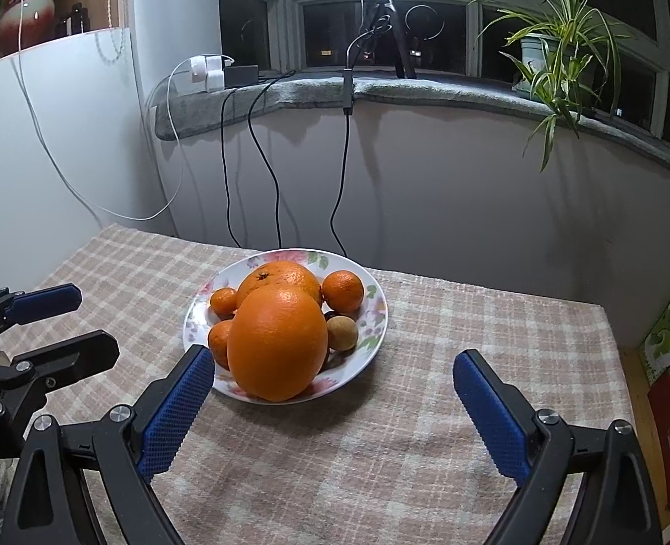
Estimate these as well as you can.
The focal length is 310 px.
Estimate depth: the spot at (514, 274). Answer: 0.478 metres
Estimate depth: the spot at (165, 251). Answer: 0.393 metres
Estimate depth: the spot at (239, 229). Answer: 0.615 metres
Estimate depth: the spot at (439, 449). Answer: 0.184 metres
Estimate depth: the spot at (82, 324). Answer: 0.283 metres
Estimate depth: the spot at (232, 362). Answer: 0.180 metres
